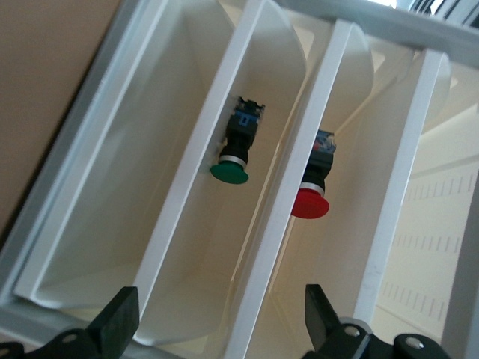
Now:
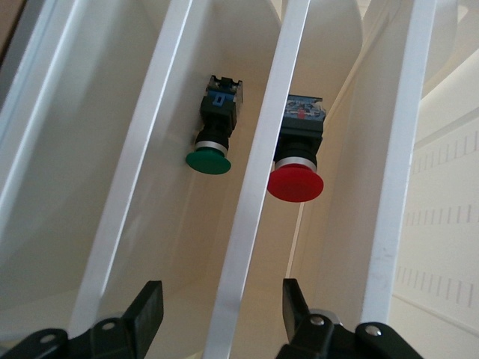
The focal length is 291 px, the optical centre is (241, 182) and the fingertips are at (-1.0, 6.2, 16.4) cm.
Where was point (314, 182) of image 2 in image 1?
[322, 205]
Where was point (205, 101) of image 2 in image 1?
[232, 119]
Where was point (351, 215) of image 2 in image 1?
[349, 235]
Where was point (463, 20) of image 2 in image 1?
[454, 88]
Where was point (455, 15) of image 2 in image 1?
[448, 84]
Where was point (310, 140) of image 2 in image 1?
[321, 169]
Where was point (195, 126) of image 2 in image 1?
[220, 139]
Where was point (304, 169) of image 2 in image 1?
[314, 194]
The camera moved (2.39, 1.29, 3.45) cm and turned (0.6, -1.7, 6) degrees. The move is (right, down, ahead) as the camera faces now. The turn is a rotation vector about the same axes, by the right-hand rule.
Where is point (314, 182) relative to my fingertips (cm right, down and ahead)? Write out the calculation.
Same point in image 1: (322, 205)
Lens distortion: small
Without the rotation = (322, 205) rotated by (-0.6, 1.7, -6) degrees = (334, 199)
Shift in x = 334 - 314 = 20 px
Pixels from centre = 334 - 241 = 93 px
Depth = (focal length · move right - pixels from centre · move ahead) / shift = (291 · 2.39 - 93 · 3.45) / 20 = (695.49 - 320.85) / 20 = 374.64 / 20 = 18.7 cm
Right of the camera = (x - centre x) · depth / focal length = (314 - 241) · 18.7 / 291 = 4.7 cm
Down from the camera = (y - centre y) · depth / focal length = (182 - 182) · 18.7 / 291 = 0.0 cm
Offset = (right, down, depth) - fingertips = (4.7, 0.0, 18.7) - (-1.0, 6.2, 16.4) = (5.7, -6.2, 2.3) cm
Would closing now pinch that exact spot? no
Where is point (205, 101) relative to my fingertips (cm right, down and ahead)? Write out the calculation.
Same point in image 1: (232, 119)
Lens distortion: small
Without the rotation = (232, 119) rotated by (-0.6, 1.7, -6) degrees = (234, 123)
Shift in x = 234 - 205 = 29 px
Pixels from centre = 234 - 241 = -7 px
Depth = (focal length · move right - pixels from centre · move ahead) / shift = (291 · 2.39 - (-7) · 3.45) / 29 = (695.49 - (-24.15)) / 29 = 719.64 / 29 = 24.8 cm
Right of the camera = (x - centre x) · depth / focal length = (205 - 241) · 24.8 / 291 = -3.1 cm
Down from the camera = (y - centre y) · depth / focal length = (101 - 182) · 24.8 / 291 = -6.9 cm
Offset = (right, down, depth) - fingertips = (-3.1, -6.9, 24.8) - (-1.0, 6.2, 16.4) = (-2.1, -13.1, 8.4) cm
Would closing now pinch that exact spot? no
